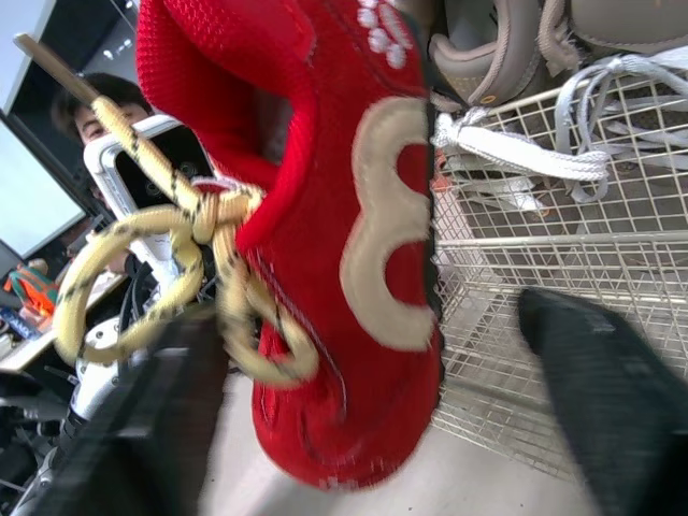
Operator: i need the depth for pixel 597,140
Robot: About 198 mm from the camera.
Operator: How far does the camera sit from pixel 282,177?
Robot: The camera is 80 mm from pixel 282,177.
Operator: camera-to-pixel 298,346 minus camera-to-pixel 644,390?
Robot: About 26 mm further away.
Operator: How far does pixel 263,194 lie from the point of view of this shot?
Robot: Around 87 mm.
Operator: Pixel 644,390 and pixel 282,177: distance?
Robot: About 71 mm, straight-line.
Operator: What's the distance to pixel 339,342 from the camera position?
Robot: Roughly 93 mm.
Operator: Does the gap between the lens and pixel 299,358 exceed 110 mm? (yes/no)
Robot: No
